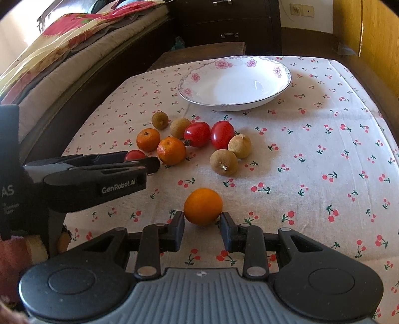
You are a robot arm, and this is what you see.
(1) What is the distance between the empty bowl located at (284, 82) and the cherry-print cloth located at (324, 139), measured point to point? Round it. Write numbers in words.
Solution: Eleven centimetres.
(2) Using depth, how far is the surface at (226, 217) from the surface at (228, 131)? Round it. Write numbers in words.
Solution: Twelve centimetres.
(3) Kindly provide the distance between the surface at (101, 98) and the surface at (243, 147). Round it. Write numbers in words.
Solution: Forty-four centimetres.
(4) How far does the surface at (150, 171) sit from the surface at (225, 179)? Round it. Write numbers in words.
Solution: Nine centimetres.
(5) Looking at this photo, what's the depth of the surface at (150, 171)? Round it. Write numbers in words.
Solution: Twenty-one centimetres.
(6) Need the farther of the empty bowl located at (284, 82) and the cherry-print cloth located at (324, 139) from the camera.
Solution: The empty bowl.
